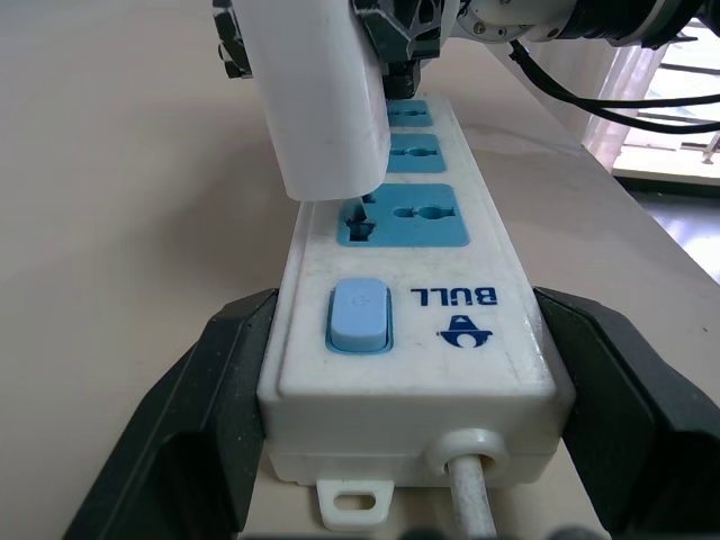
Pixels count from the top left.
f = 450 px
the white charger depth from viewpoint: 7.8 centimeters.
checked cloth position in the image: Can't see any checked cloth.
